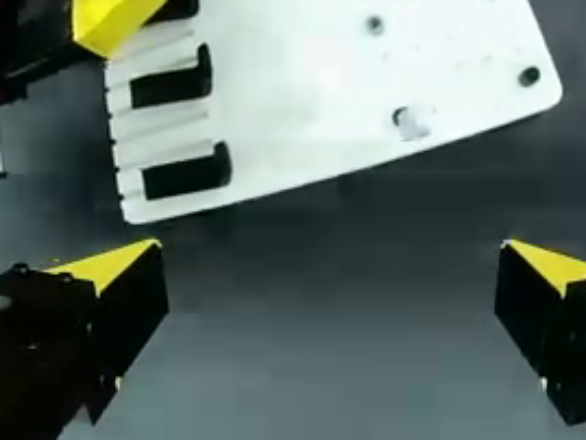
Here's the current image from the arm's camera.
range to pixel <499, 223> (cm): 25.4
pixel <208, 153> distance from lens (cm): 29.5
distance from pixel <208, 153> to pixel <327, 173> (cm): 8.0
